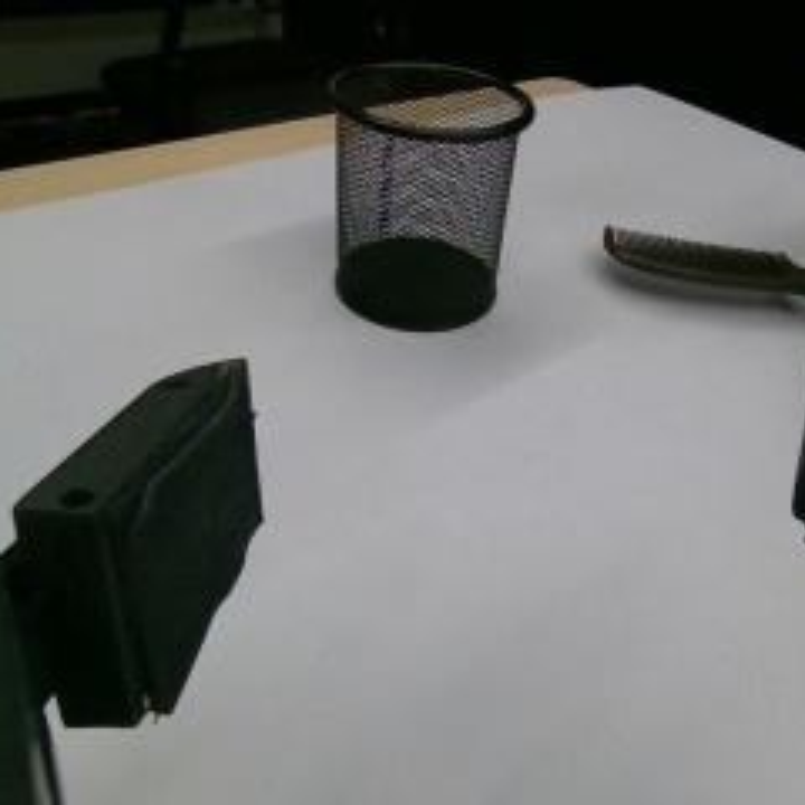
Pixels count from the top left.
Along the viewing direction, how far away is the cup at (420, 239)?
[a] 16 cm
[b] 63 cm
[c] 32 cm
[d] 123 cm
[c]
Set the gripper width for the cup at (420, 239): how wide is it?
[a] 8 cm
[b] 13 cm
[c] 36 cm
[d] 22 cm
[a]
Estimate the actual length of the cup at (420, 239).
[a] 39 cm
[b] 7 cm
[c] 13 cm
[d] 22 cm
[c]
